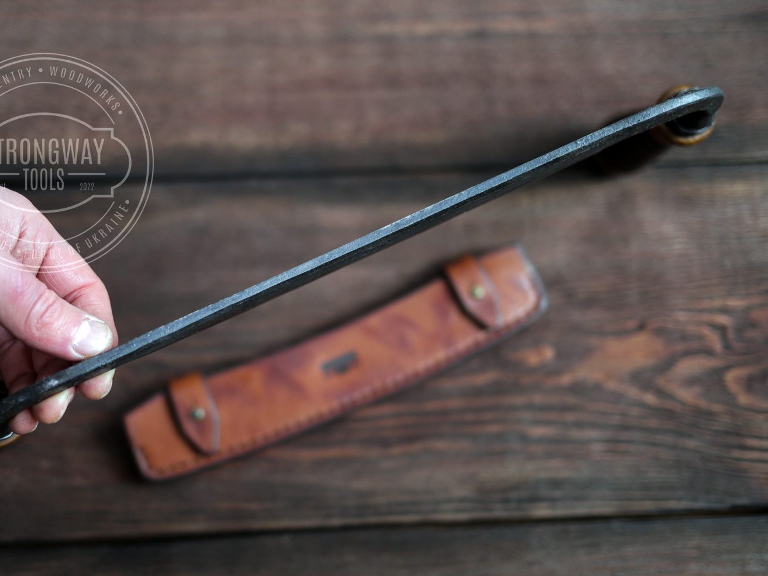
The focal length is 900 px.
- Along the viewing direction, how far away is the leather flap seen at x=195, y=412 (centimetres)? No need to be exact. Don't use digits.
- forty-eight centimetres
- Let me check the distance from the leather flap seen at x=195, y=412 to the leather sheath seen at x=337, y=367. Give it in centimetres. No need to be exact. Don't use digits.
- eight centimetres
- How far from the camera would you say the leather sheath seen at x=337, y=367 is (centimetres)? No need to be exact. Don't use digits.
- forty-nine centimetres
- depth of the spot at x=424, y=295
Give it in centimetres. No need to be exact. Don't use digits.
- fifty centimetres
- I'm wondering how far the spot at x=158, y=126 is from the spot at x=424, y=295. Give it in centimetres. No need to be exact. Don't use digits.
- eighteen centimetres
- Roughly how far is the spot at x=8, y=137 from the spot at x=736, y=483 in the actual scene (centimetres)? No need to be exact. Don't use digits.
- forty-five centimetres
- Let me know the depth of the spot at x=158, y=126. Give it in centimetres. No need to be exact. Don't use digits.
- fifty-two centimetres
